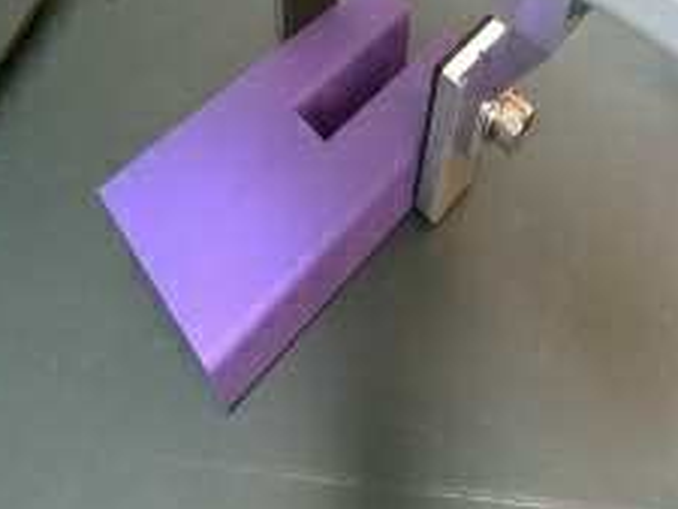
Query: Longest side of the purple block @ (257, 209) — how long?
a: 5 centimetres b: 11 centimetres
Result: b
Query: I'd like the distance from the camera to the purple block @ (257, 209).
a: 13 centimetres b: 7 centimetres
Result: a
